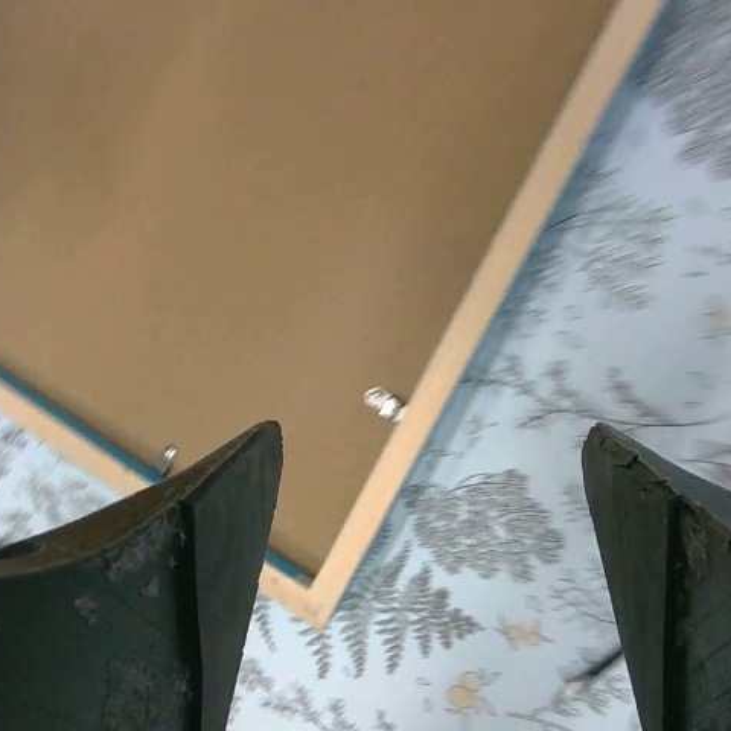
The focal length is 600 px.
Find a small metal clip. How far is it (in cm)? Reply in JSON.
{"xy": [389, 407], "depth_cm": 26.6}
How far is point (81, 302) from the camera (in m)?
0.300
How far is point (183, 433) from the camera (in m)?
0.293
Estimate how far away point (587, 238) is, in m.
0.249
